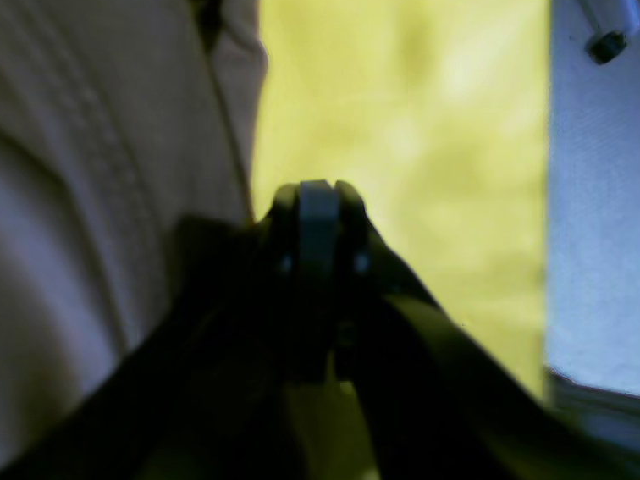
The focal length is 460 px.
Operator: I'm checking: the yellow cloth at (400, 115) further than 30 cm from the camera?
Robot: No.
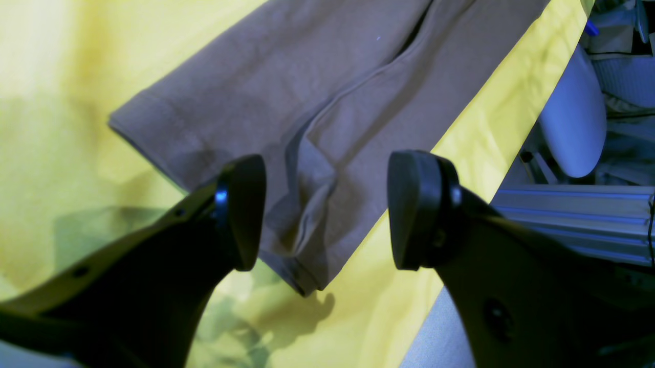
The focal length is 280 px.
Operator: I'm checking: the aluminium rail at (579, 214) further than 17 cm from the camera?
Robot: Yes.
